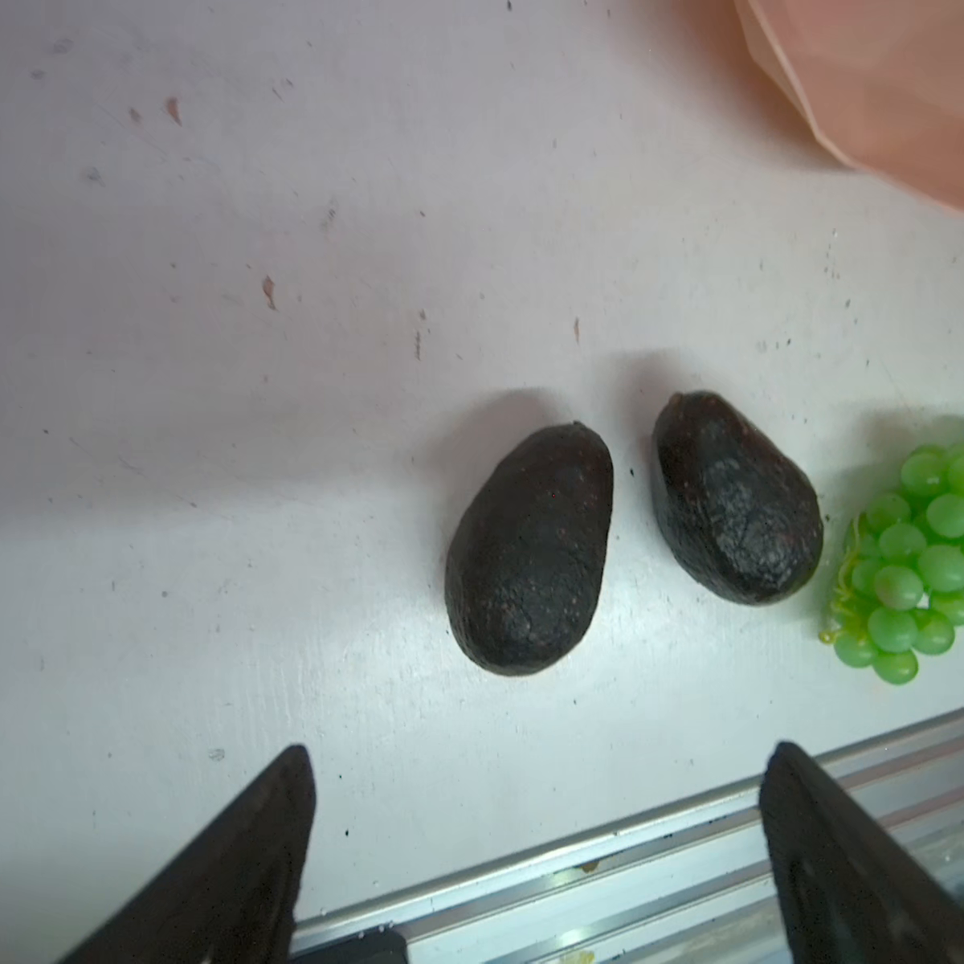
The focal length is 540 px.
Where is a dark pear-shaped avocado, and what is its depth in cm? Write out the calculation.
Position in the image: (526, 550)
Edge pixels: (455, 534), (605, 559)
Apparent span = √((605 − 455)² + (559 − 534)²) = 152 px
True span ≈ 5.5 cm
Distance from the camera = focal length × true span / apparent span = 540 × 5.5 / 152 = 19.5 cm
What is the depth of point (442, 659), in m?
0.229
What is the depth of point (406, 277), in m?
0.214
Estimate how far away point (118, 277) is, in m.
0.188
